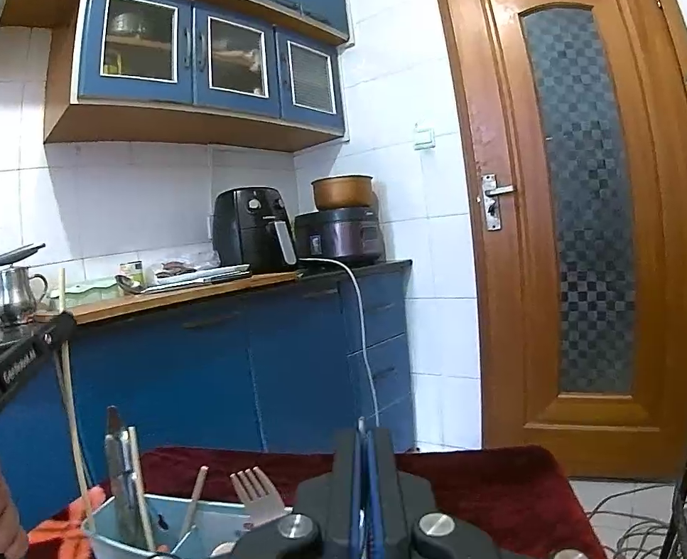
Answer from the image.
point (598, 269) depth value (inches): 47
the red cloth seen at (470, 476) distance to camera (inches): 17
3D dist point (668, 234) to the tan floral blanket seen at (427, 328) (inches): Not in the image.
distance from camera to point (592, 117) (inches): 45
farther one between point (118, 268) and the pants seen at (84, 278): Not in view.
